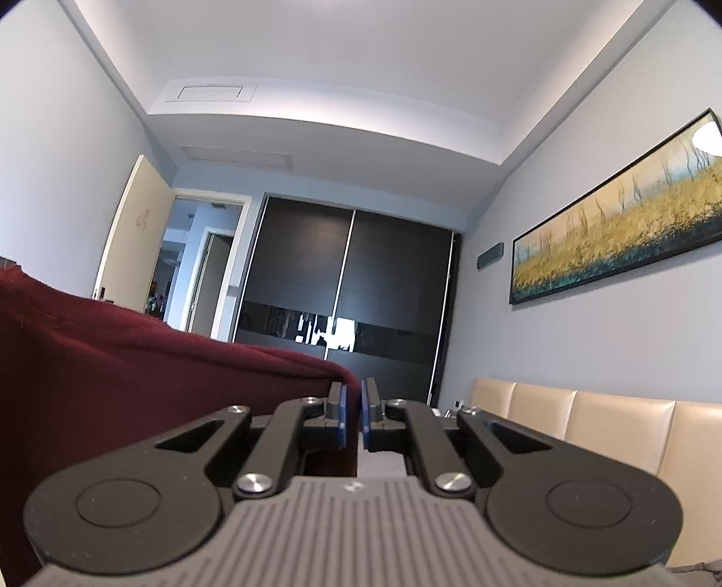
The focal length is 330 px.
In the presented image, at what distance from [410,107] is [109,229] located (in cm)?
230.1

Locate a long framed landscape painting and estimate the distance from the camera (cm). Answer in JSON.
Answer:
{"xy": [618, 211], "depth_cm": 98.8}

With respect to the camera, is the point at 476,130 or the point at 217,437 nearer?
the point at 217,437

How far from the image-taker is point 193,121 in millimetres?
2040

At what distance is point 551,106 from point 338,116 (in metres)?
1.34

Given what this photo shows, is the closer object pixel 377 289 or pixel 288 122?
pixel 288 122

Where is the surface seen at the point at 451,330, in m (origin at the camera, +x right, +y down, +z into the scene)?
(0.825, 0.214, 2.845)

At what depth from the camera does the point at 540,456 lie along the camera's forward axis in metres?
0.06

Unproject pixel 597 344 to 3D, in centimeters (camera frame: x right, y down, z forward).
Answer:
(93.2, 14.9, 105.5)

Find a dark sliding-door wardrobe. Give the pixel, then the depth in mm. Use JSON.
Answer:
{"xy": [352, 289], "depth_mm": 2832}

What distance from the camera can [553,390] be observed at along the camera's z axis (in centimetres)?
116.9

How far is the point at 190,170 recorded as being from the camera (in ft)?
9.05

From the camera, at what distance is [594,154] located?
1.15 meters

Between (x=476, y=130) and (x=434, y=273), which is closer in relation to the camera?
(x=476, y=130)

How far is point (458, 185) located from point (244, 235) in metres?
1.82

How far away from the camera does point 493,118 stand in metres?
2.02

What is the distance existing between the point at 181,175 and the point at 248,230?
94.6cm

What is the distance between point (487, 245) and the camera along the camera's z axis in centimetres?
238.4

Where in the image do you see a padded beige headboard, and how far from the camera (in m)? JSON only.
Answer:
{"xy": [586, 420], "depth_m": 0.915}

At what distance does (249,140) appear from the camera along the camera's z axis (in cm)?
229.8
